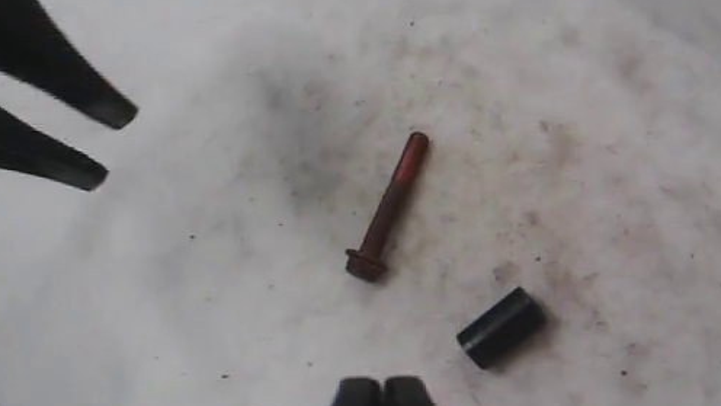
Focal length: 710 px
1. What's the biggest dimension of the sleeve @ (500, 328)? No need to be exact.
3 cm.
